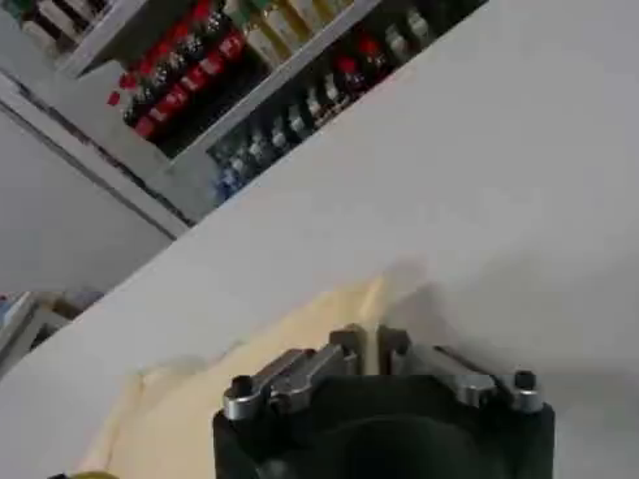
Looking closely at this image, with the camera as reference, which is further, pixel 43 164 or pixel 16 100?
pixel 43 164

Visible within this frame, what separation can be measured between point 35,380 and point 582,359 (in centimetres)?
70.8

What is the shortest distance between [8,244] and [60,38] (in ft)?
5.21

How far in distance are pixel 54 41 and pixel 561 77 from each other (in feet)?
4.32

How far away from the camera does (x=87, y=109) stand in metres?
1.58

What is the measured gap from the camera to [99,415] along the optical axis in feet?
1.40

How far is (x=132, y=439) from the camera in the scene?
0.36m

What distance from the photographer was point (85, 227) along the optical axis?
2.28 m

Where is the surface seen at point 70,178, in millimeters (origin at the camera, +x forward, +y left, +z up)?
(2100, 1143, 278)

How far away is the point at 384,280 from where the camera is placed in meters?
0.27

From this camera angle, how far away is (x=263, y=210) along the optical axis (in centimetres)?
46.7

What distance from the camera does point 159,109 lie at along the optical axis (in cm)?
126.9

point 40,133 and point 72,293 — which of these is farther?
point 72,293

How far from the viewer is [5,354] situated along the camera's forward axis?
1079mm

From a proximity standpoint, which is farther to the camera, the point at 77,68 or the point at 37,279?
the point at 37,279

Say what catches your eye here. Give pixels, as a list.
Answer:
- yellow fabric (204,414)

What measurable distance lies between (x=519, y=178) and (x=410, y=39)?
1068mm

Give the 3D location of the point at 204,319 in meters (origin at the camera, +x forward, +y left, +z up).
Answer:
(0.403, 0.103, -0.073)
